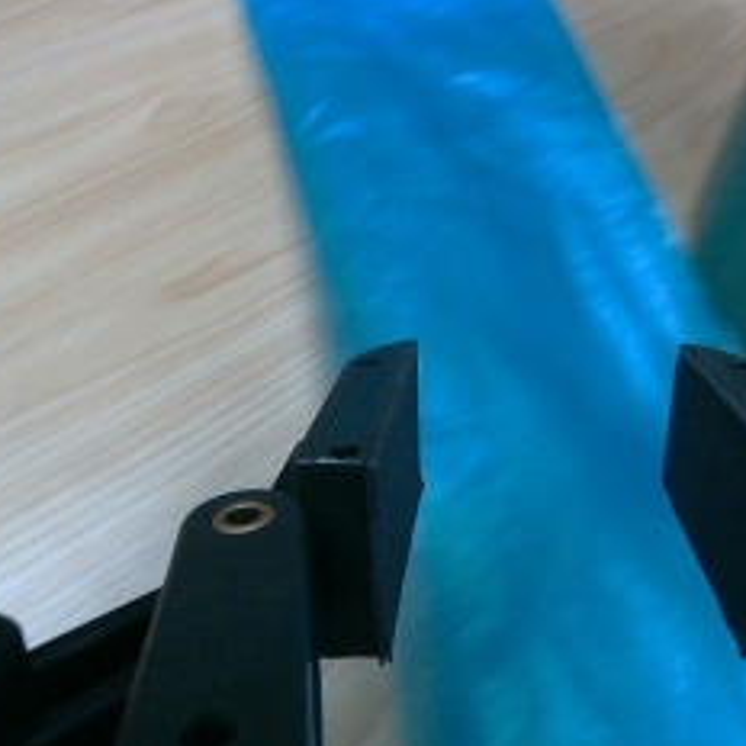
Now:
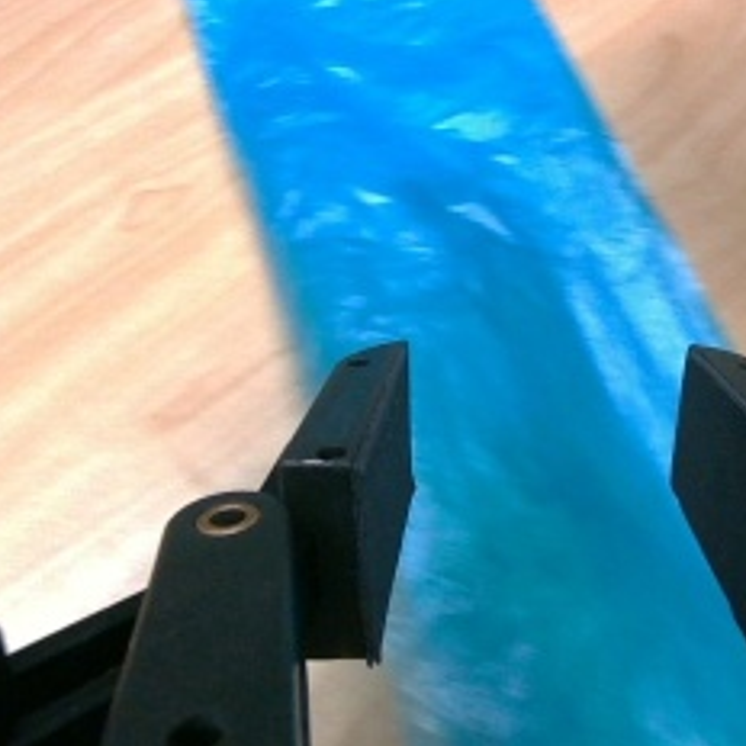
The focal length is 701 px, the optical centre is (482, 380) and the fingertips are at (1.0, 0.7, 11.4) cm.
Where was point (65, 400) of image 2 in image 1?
[85, 262]
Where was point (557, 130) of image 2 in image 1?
[560, 96]
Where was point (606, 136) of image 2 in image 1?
[603, 106]
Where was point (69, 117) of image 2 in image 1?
[107, 28]
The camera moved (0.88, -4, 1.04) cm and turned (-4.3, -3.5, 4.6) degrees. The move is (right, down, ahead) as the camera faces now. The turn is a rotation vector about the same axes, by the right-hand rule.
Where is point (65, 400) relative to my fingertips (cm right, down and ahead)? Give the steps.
In image 1: (85, 262)
Lens distortion: small
Without the rotation = (85, 262) rotated by (4.3, 3.5, -4.6) degrees = (125, 242)
Disparity in y = 242 - 400 = -158 px
Pixels from centre = 242 - 380 = -138 px
Depth = (focal length * move down - pixels from centre * move ahead) / disparity = (701 * (-4) - (-138) * 1.04) / (-158) = (-2804 - (-143.52)) / (-158) = -2660.48 / (-158) = 16.8 cm
Right of the camera = (x - centre x) * depth / focal length = (65 - 482) * 16.8 / 701 = -10.0 cm
Down from the camera = (y - centre y) * depth / focal length = (400 - 380) * 16.8 / 701 = 0.5 cm
From the fingertips = (right, down, depth) - fingertips = (-10.0, 0.5, 16.8) - (1.0, 0.7, 11.4) = (-11.0, -0.2, 5.4) cm
Would the fingertips close on that exact spot? no
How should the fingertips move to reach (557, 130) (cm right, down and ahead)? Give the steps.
In image 1: (560, 96)
Lens distortion: small
Without the rotation = (560, 96) rotated by (4.3, 3.5, -4.6) degrees = (581, 23)
Disparity in y = 23 - 130 = -107 px
Pixels from centre = 23 - 380 = -357 px
Depth = (focal length * move down - pixels from centre * move ahead) / disparity = (701 * (-4) - (-357) * 1.04) / (-107) = (-2804 - (-371.28)) / (-107) = -2432.72 / (-107) = 22.7 cm
Right of the camera = (x - centre x) * depth / focal length = (557 - 482) * 22.7 / 701 = 2.4 cm
Down from the camera = (y - centre y) * depth / focal length = (130 - 380) * 22.7 / 701 = -8.1 cm
From the fingertips = (right, down, depth) - fingertips = (2.4, -8.1, 22.7) - (1.0, 0.7, 11.4) = (1.4, -8.8, 11.3) cm
Would the fingertips close on that exact spot? no
